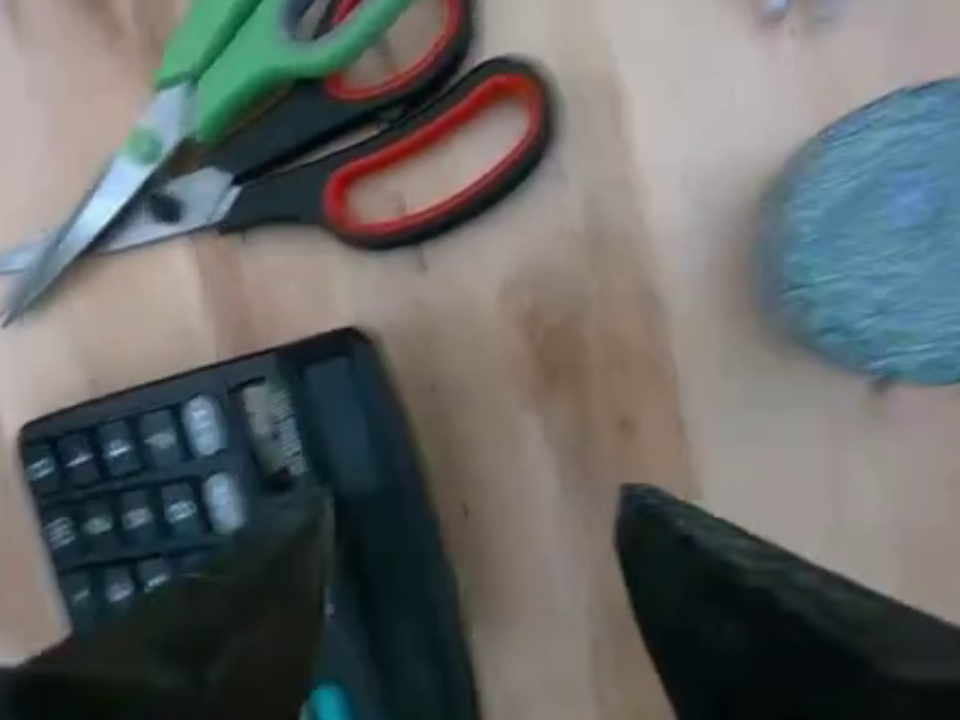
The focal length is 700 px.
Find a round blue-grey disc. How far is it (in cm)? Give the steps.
Position in the image: (933, 227)
Edge pixels: (925, 85), (925, 384)
Size in pixels = 384 - 85 = 299 px
Actual size ~ 6.0 cm
Depth = focal length * actual size / size in pixels = 700 * 6.0 / 299 = 14.0 cm
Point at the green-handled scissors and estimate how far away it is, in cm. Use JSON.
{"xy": [253, 63], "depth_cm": 18.8}
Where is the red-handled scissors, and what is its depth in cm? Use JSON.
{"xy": [426, 160], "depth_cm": 19.6}
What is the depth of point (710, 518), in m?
0.091
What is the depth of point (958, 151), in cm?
13.7
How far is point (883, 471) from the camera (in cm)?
17.9
